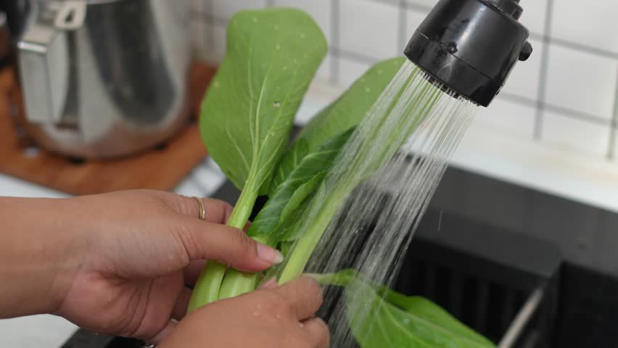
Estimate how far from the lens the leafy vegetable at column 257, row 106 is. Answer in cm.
About 77.6 centimeters.
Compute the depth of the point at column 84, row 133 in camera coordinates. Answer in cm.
About 94.2 centimeters.
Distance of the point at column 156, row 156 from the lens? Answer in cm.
About 97.1 centimeters.
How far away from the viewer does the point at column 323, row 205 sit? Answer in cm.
About 73.4 centimeters.
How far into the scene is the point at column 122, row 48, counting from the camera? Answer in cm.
About 91.2 centimeters.
